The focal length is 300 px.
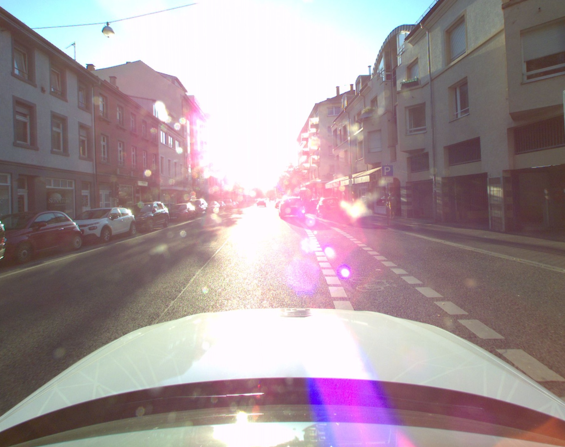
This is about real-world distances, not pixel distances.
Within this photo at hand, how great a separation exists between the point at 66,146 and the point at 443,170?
801 inches

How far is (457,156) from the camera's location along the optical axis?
50.9 feet

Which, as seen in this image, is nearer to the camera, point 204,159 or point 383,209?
point 383,209

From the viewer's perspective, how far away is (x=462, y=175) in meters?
14.4

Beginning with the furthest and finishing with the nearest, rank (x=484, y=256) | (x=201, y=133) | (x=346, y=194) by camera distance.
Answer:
(x=201, y=133), (x=346, y=194), (x=484, y=256)

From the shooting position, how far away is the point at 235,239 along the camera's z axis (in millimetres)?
11558

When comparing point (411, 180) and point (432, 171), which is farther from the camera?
point (411, 180)

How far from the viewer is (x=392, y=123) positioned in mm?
21653

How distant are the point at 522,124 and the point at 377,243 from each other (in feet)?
21.9

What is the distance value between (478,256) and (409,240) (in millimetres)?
3080

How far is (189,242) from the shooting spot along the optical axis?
37.3 ft

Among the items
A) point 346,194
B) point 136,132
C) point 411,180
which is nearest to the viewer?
point 411,180

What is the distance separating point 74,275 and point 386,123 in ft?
68.1

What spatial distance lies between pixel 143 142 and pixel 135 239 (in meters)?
17.3

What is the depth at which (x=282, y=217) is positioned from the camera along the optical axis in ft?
78.6

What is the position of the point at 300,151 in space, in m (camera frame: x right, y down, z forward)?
(4.45, -17.65, 74.49)

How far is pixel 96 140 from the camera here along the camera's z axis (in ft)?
64.7

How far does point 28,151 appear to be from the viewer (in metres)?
14.1

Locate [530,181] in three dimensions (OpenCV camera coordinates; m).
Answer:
(12.85, -2.18, 15.70)

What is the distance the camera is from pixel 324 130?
4776cm

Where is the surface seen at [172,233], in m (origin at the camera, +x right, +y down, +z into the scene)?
(-5.45, 0.47, 15.25)

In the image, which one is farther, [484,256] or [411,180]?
[411,180]

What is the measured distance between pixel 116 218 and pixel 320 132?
39.5m
